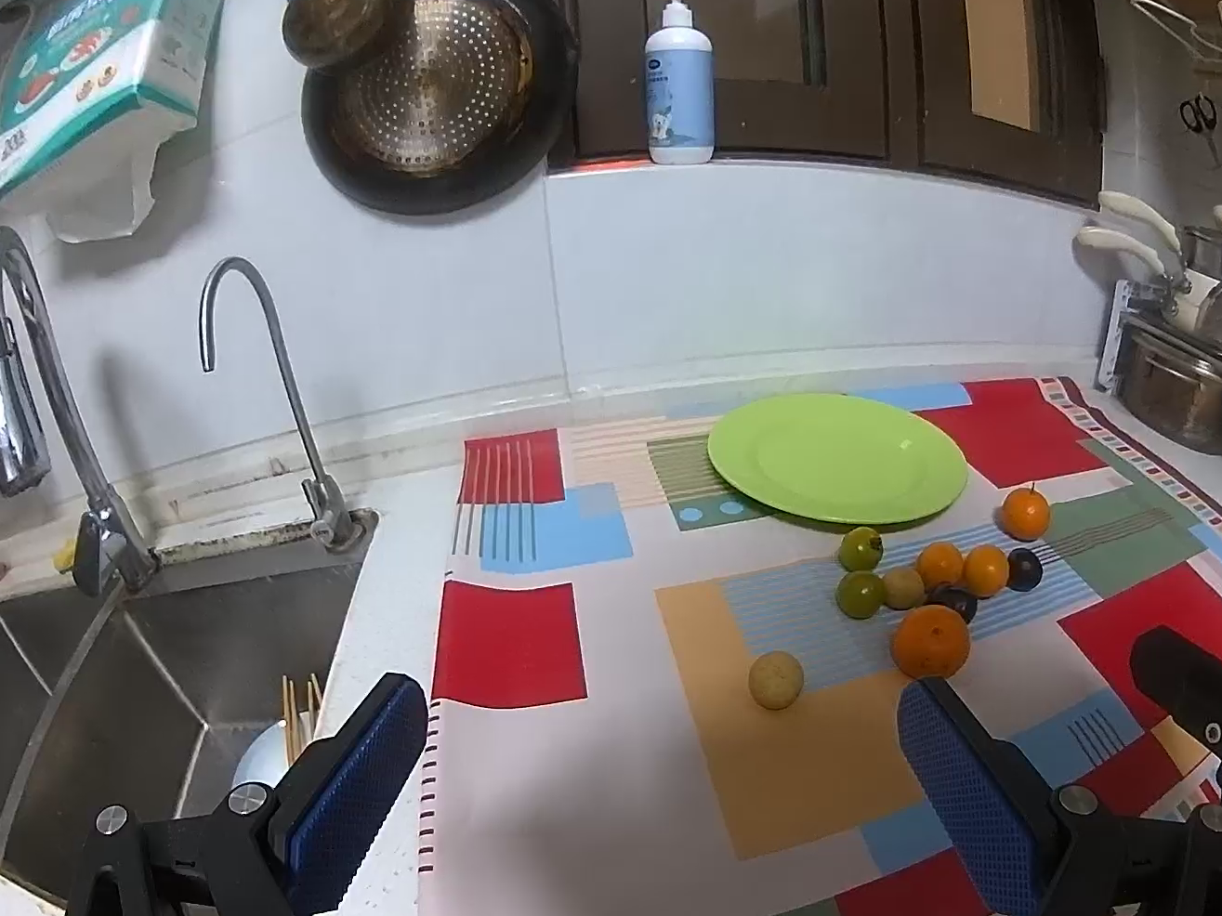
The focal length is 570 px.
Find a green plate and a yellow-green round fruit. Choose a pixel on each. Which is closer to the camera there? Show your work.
Green plate: at (832, 458), depth ≈ 46.8 cm
Yellow-green round fruit: at (774, 680), depth ≈ 26.6 cm
Depths: 26.6 < 46.8
Closer: yellow-green round fruit
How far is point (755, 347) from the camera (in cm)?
53.3
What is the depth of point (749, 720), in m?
0.268
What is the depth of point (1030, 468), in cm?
45.4
